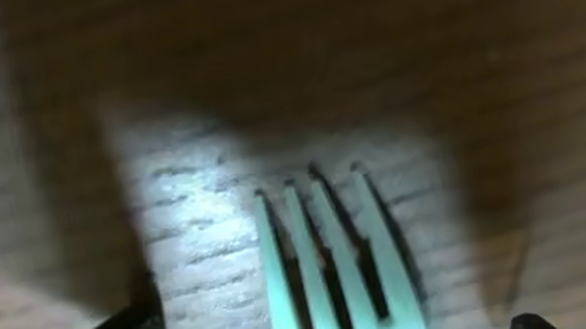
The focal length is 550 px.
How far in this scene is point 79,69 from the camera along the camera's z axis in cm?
7.5

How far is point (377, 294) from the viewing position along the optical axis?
0.303 feet

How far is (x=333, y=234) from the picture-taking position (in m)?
0.09

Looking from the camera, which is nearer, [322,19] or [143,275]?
[322,19]

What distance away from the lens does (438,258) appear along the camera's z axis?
9.3 centimetres

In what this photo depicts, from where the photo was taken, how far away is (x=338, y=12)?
0.07 m

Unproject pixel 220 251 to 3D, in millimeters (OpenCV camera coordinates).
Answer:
(-11, 14, 91)

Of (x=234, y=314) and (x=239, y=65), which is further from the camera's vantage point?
(x=234, y=314)

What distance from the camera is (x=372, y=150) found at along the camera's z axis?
0.08 m

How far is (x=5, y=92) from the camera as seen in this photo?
76 millimetres

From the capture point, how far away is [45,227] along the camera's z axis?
88mm

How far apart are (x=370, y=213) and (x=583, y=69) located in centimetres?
3.8

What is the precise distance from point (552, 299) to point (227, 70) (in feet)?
0.23

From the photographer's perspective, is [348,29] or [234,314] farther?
[234,314]

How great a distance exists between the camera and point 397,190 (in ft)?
0.28

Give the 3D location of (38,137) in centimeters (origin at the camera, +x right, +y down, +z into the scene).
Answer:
(-3.6, -0.4, 8.0)

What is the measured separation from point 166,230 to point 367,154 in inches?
1.33

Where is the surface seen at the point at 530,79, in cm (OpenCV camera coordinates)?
(3.4, -1.2, 7.7)

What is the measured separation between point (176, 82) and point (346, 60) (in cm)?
2.3

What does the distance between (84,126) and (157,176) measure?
1.2 cm
